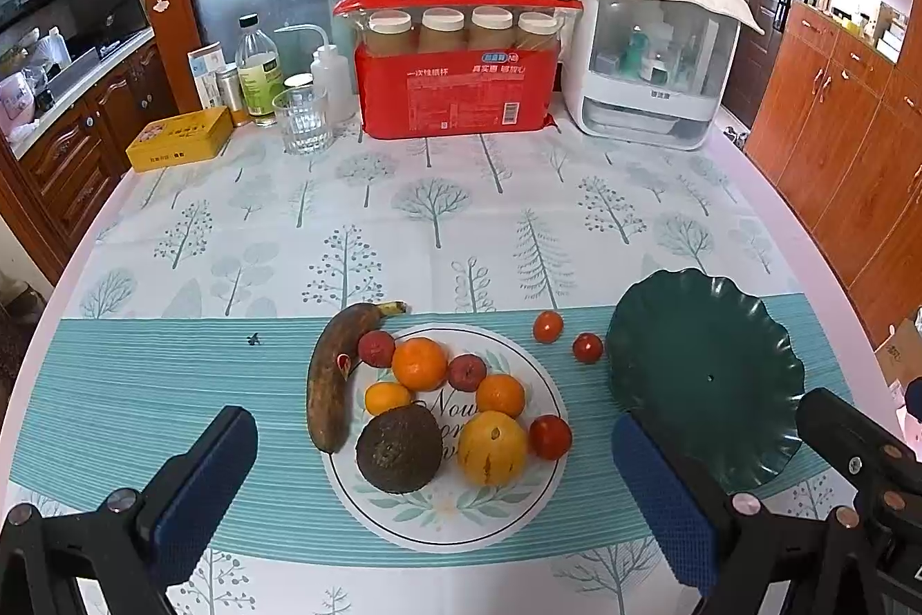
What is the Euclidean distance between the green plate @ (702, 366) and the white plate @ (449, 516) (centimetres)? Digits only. 27.4
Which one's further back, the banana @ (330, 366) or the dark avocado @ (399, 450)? banana
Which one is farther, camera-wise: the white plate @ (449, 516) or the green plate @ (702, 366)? green plate
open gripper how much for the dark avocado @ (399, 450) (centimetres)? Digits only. 6.1
